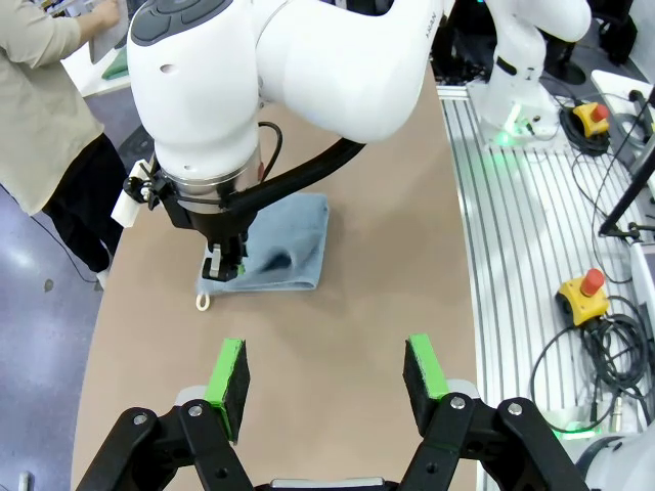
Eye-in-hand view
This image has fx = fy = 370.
> Tell me if pixel 56,358 is beyond 300 centimetres from the camera. Write 1 for yes and 0 for no.
0
> How far away does the towel near 277,247 sit from the point where this was shot?
Approximately 56.3 centimetres
> Tell me if pixel 46,280 is nearer to the camera than 100 centimetres. Write 1 for yes and 0 for no.
0
> how about pixel 412,131, is it farther than 30 centimetres from the camera
Write 1 for yes and 0 for no.
1
> Is pixel 230,118 or is pixel 128,229 the farther one from the camera?
Pixel 128,229
> Would you say pixel 591,337 sits under 30 centimetres away from the camera? Write 1 for yes and 0 for no.
0
> what depth is pixel 390,385 at
Approximately 45.0 centimetres
